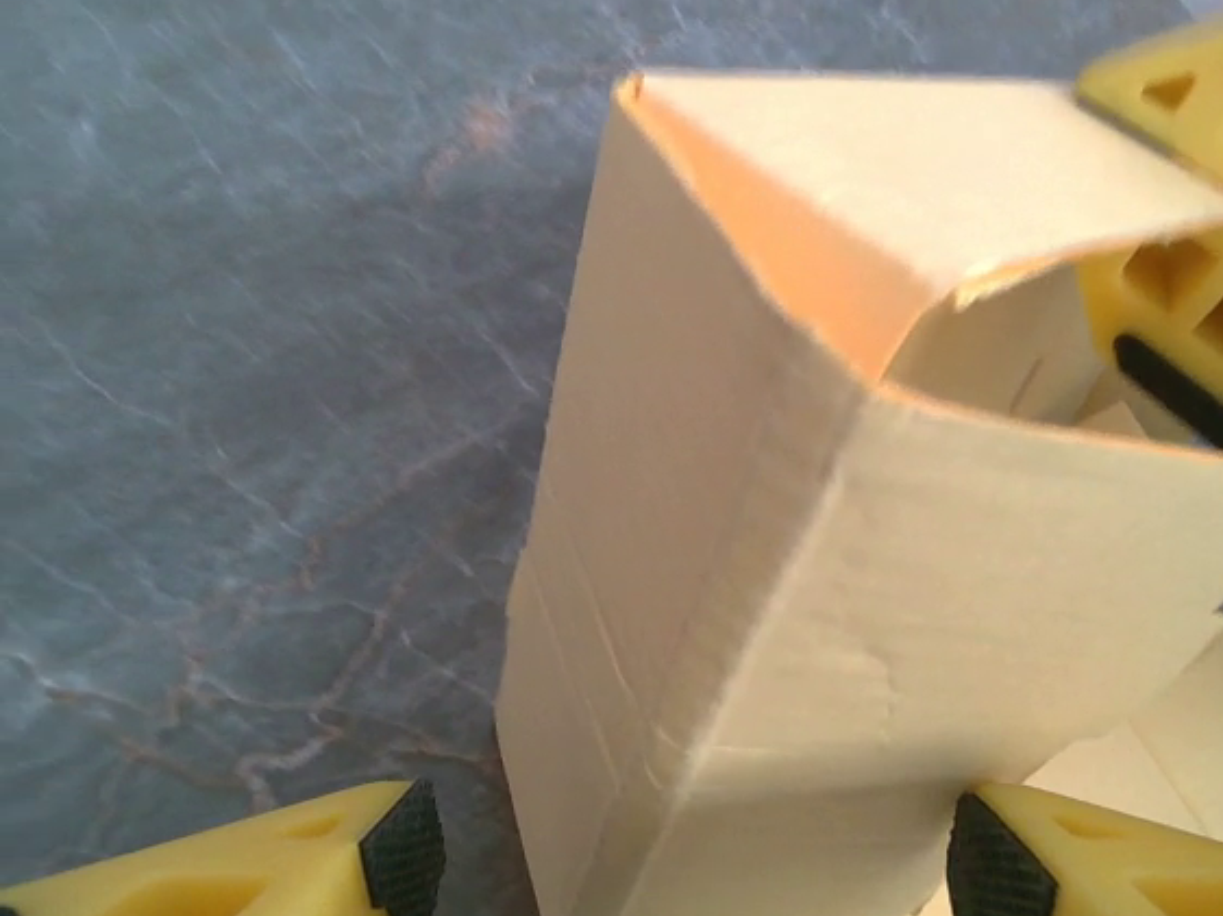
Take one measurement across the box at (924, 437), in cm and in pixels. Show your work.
Real size: about 10.4 cm
Edges: (914, 908), (932, 80)
Apparent size = sqrt((932 - 914)^2 + (908 - 80)^2) = 828 px
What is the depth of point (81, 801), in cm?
11.2
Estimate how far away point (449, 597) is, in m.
0.15
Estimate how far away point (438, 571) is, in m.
0.15
